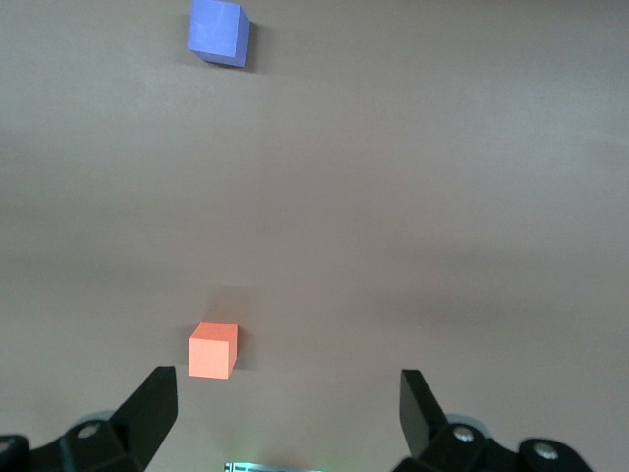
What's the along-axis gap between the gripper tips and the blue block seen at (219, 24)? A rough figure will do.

The blue block seen at (219, 24) lies ahead of the gripper tips, along the gripper axis, by 33 centimeters.

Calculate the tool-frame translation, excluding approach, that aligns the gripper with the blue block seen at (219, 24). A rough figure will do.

To line the gripper up with the blue block seen at (219, 24) in its own frame, it should move 10 centimeters left and 28 centimeters up.

